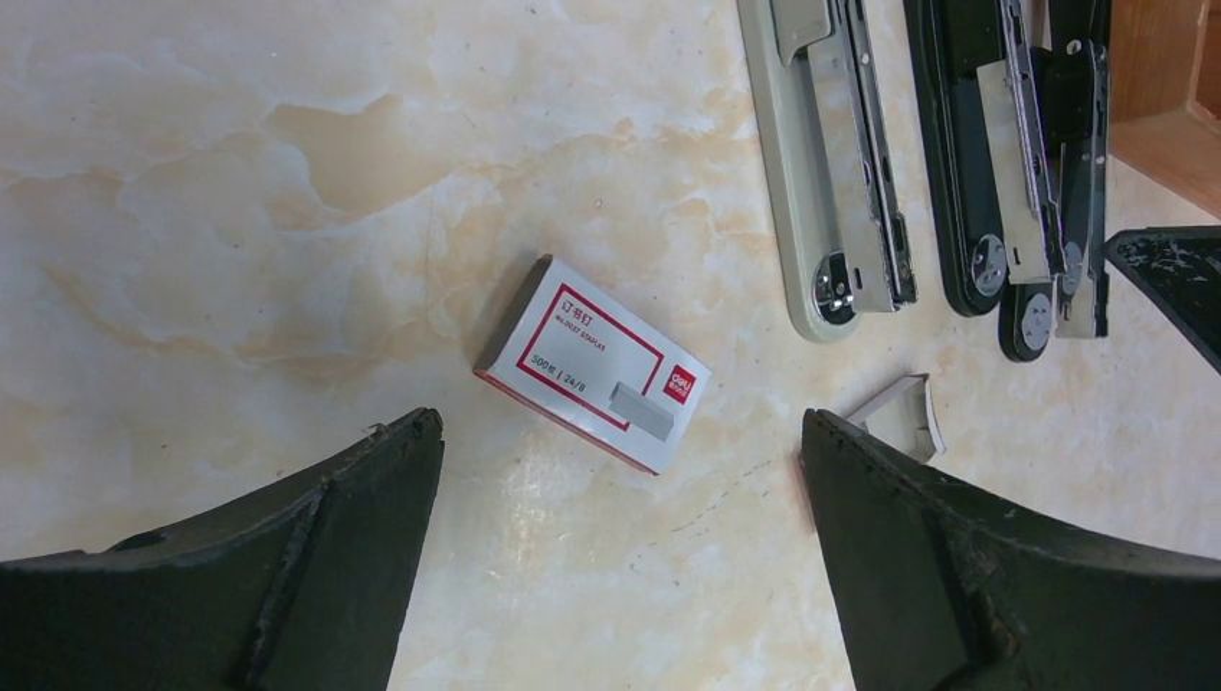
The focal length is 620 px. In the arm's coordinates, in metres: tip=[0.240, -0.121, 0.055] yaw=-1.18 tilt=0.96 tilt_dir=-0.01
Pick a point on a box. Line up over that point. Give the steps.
Box: pixel (573, 359)
Going straight down, the gripper lands at: (564, 411)
Gap right in the image ≈ 0.003 m
Gap up in the image ≈ 0.015 m
Image right, in the arm's axes = (cos(yaw), sin(yaw)) = (cos(-1.18), sin(-1.18)) = (0.381, -0.925)
Image up, in the arm's axes = (-sin(yaw), cos(yaw)) = (0.925, 0.381)
Move = gap right · image right + gap up · image up = 0.003 · (0.381, -0.925) + 0.015 · (0.925, 0.381) = (0.015, 0.003) m
Goal = tip + move = (0.240, -0.121) + (0.015, 0.003) = (0.255, -0.118) m
Distance to move = √(0.015² + 0.003²) = 0.015 m
Lined up before the move (within 0.02 m)? 0.015 < 0.02, so yes
